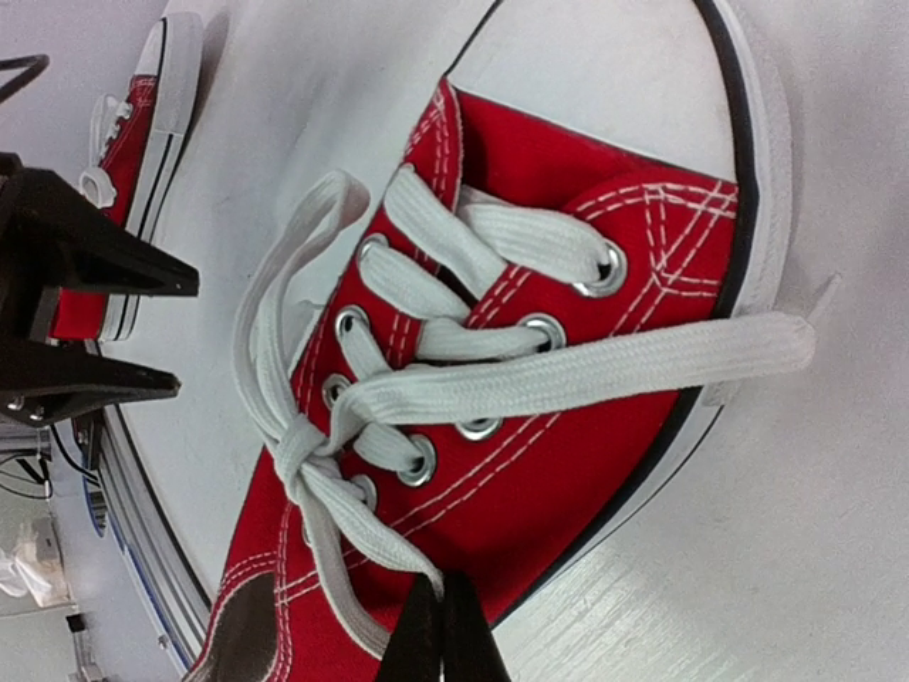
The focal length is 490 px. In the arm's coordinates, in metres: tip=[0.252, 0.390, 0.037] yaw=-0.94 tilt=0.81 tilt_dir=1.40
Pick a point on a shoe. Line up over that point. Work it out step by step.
Shoe: at (544, 320)
Going straight down, the gripper lands at: (536, 538)
Offset right in the picture ~ 0.023 m
Offset up in the picture ~ 0.053 m
Picture right, in the arm's axes = (cos(yaw), sin(yaw)) = (cos(-0.94), sin(-0.94)) = (0.590, -0.808)
Picture up, in the arm's axes = (-sin(yaw), cos(yaw)) = (0.808, 0.590)
Move = offset right * picture right + offset up * picture up = 0.023 * (0.590, -0.808) + 0.053 * (0.808, 0.590) = (0.056, 0.013) m
Target = tip + move = (0.252, 0.390) + (0.056, 0.013) = (0.308, 0.403) m
Distance to move = sqrt(0.056**2 + 0.013**2) = 0.057 m
Lined up before moving (within 0.02 m)? 0.057 >= 0.02, so no
